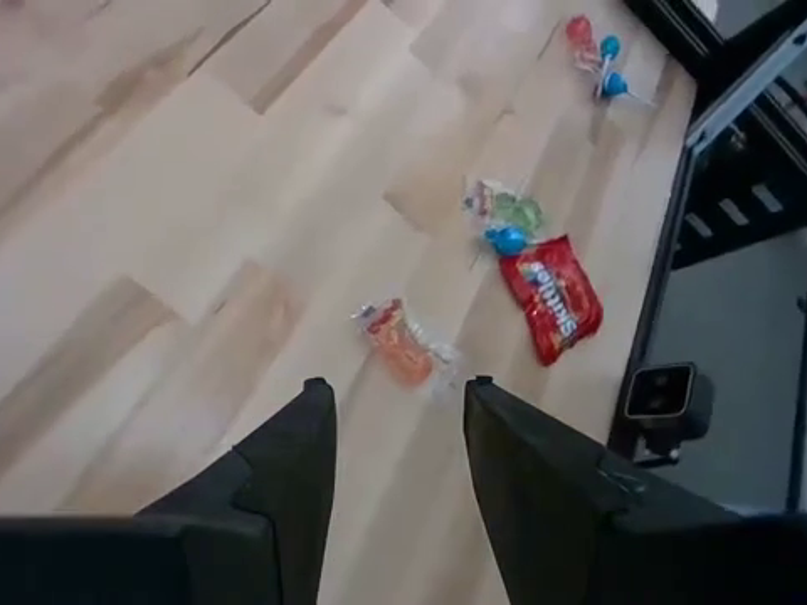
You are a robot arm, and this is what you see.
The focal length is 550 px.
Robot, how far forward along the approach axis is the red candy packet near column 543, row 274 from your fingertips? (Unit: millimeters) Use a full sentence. The approach-axis offset between the TCP and the red candy packet near column 543, row 274 is 270 mm.
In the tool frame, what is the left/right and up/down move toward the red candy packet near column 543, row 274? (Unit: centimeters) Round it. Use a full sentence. To center the red candy packet near column 543, row 274 on the tool axis, the gripper moves 12 cm to the right and 5 cm down.
